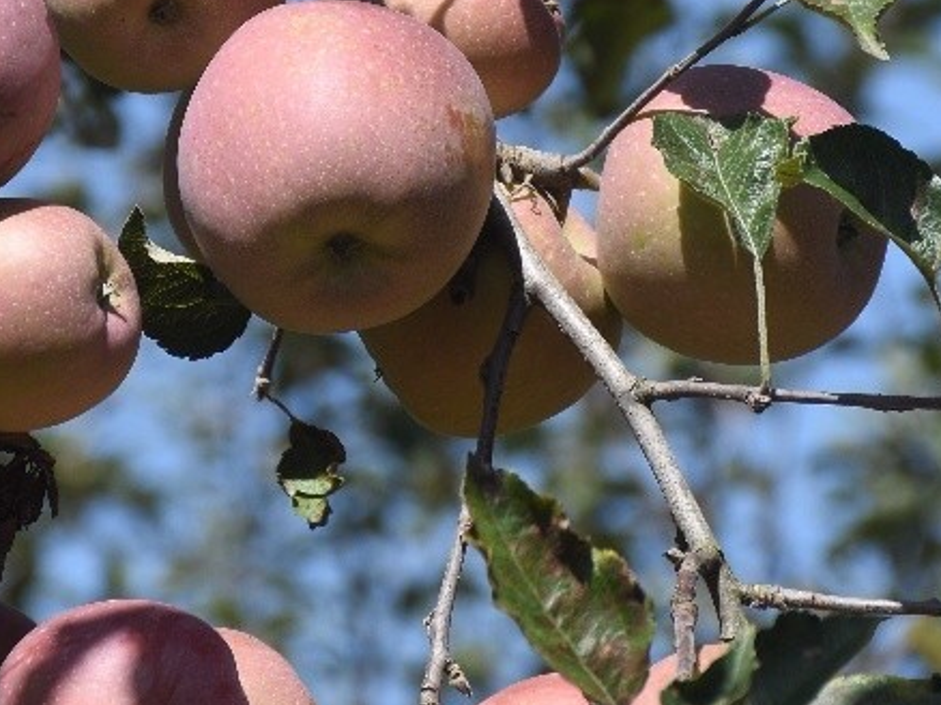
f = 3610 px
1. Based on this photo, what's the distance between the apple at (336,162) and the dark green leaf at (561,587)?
Approximately 127 millimeters
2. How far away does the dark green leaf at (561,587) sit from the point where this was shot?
Approximately 811 millimeters
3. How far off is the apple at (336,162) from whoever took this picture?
Approximately 880 millimeters
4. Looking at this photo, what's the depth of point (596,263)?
Approximately 977 millimeters
